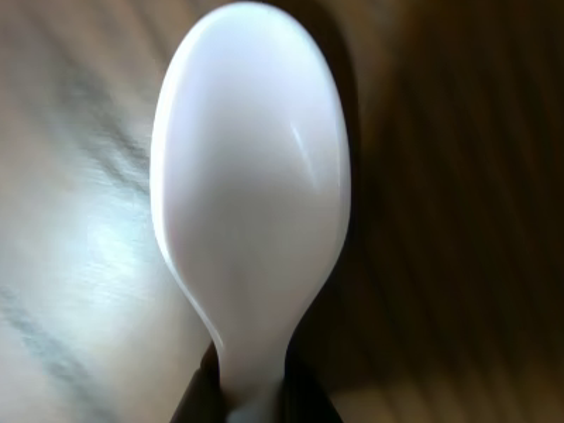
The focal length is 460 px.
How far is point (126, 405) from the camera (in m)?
0.101
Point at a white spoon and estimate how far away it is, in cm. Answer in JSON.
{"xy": [250, 150], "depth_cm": 7.5}
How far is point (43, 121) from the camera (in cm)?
8.0
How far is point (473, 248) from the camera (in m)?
0.087
